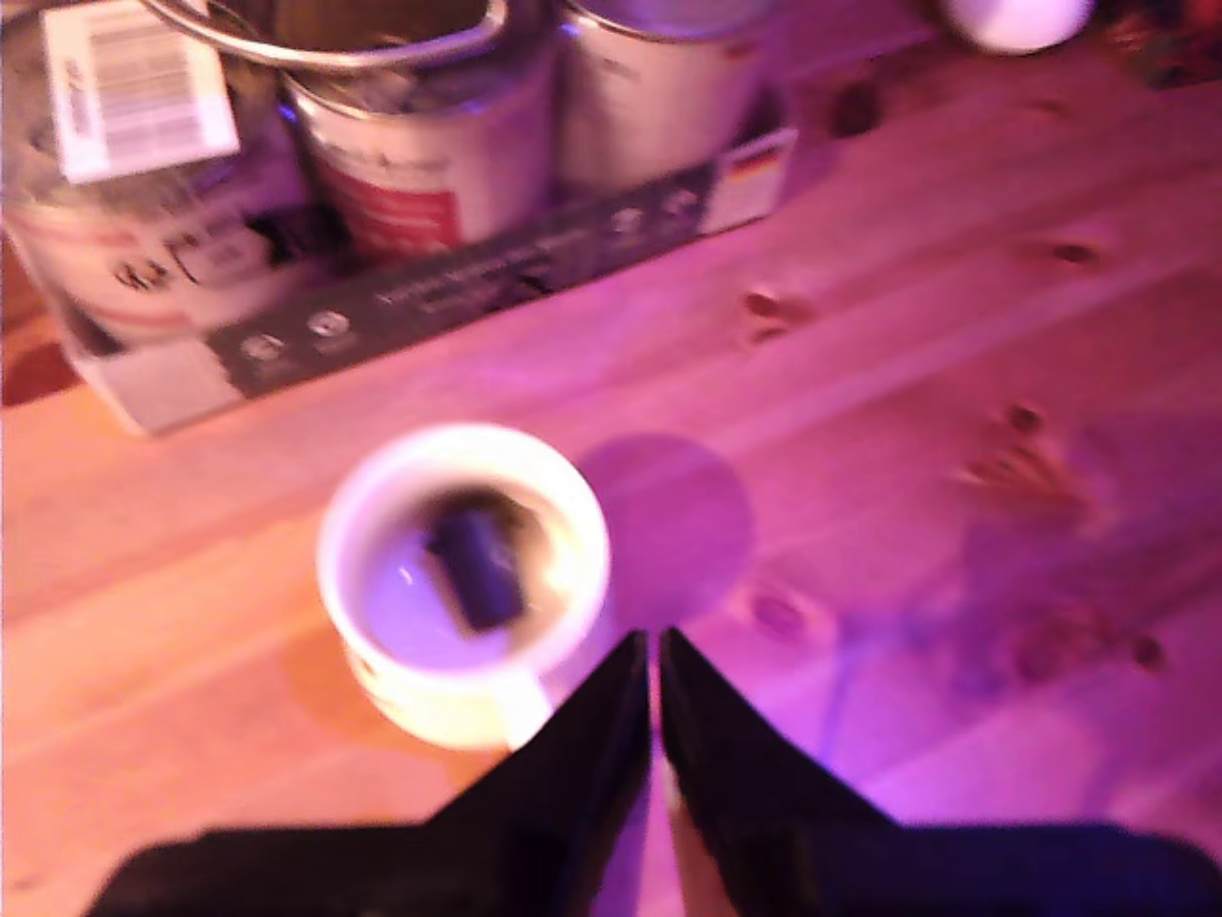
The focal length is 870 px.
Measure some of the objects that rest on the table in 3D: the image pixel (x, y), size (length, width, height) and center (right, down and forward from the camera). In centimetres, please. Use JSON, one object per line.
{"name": "white round object", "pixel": [233, 249], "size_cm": [9.2, 2.4, 11.3], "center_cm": [-14.7, -5.8, 32.1]}
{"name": "cardboard tray", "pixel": [153, 388], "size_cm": [30.1, 2.9, 5.5], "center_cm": [-5.9, -8.1, 37.1]}

